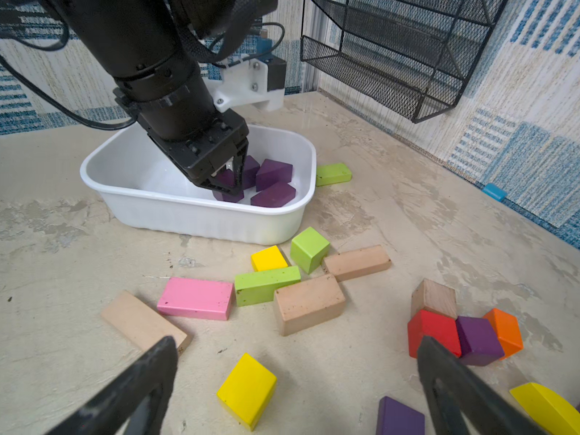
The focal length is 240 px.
Work out how much the end effector should move sideways and vertically to point at the purple block at [398, 417].
Answer: 7.2 centimetres right and 11.3 centimetres down, then it's aligned.
Where is the orange block at [506, 329] left-right relative to the gripper fingers, and how far?
Answer: Just about 18.4 centimetres right.
Hey, is the small purple brick within 50 centimetres of your fingertips right now?
Answer: Yes.
